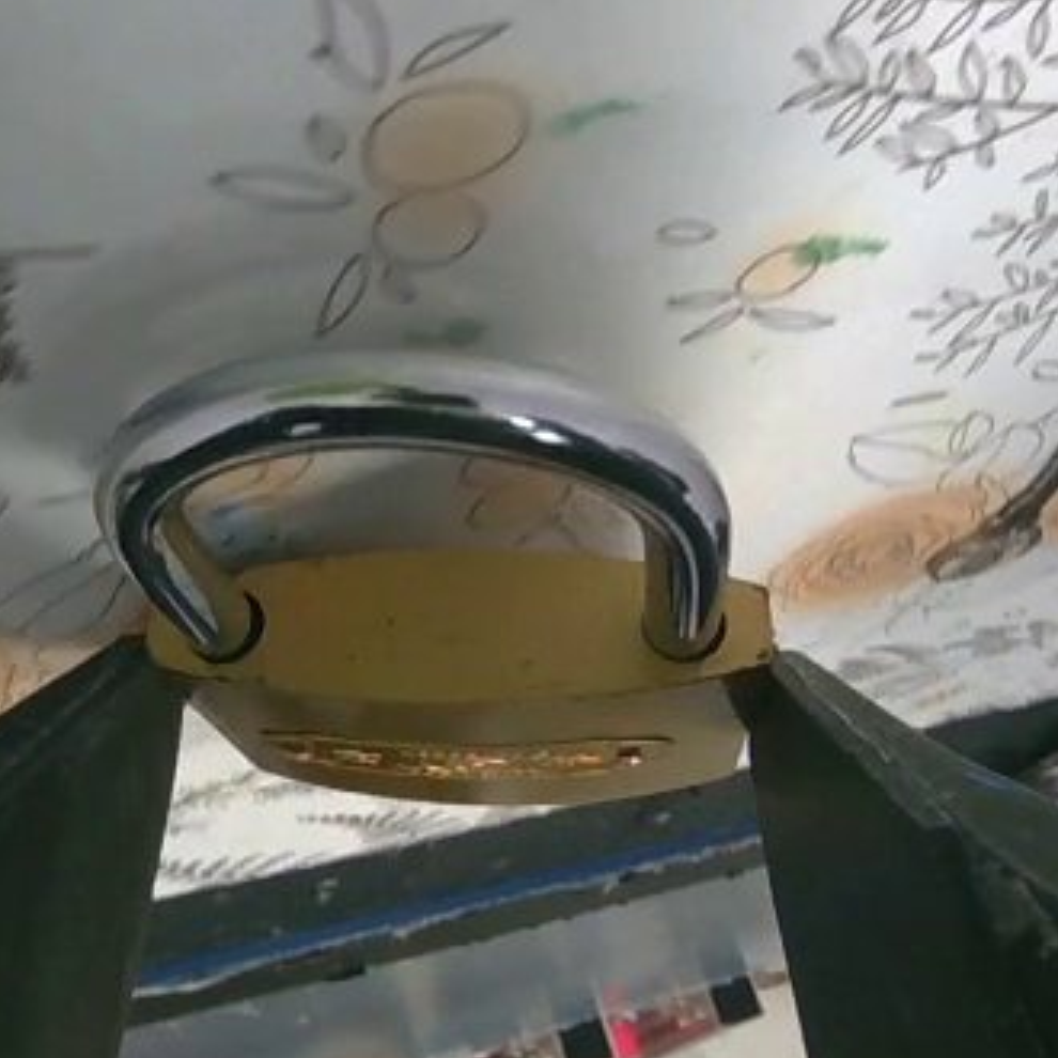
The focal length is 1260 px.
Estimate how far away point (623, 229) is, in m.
0.11
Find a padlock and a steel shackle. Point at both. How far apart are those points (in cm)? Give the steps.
Padlock: pixel (440, 671), depth ≈ 13.1 cm
Steel shackle: pixel (347, 399), depth ≈ 9.7 cm
Difference across the image ≈ 2.6 cm
Depth difference = 13.1 − 9.7 = 3.4 cm
Distance = √(difference across the image² + depth difference²) = √(2.6² + 3.4²) = 4.3 cm
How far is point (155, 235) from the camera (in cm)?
9.5
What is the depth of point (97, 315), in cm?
10.1
